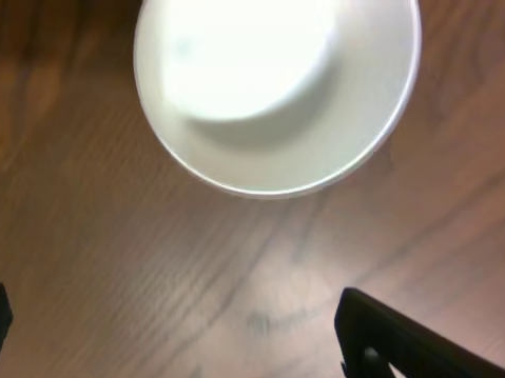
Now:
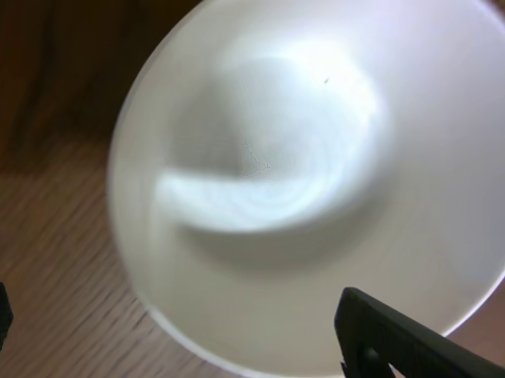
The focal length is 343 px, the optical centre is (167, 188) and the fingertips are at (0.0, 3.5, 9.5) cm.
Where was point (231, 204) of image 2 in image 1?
[227, 98]
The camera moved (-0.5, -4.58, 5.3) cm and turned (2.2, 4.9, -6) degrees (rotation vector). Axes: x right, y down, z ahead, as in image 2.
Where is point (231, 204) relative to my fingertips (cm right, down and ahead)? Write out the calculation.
In image 1: (227, 98)
Lens distortion: small
Corrected for the turn = (227, 98) rotated by (-2.2, -4.9, 6) degrees = (205, 118)
Disparity in y = 118 - 204 = -86 px
Pixels from centre = 118 - 188 = -70 px
Depth = (focal length * move down - pixels from centre * move ahead) / disparity = (343 * (-4.58) - (-70) * 5.3) / (-86) = (-1570.94 - (-371)) / (-86) = -1199.94 / (-86) = 14.0 cm
Right of the camera = (x - centre x) * depth / focal length = (231 - 167) * 14.0 / 343 = 2.6 cm
Down from the camera = (y - centre y) * depth / focal length = (204 - 188) * 14.0 / 343 = 0.7 cm
From the fingertips = (right, down, depth) - fingertips = (2.6, 0.7, 14.0) - (0.0, 3.5, 9.5) = (2.6, -2.8, 4.5) cm
Between the fingers? no
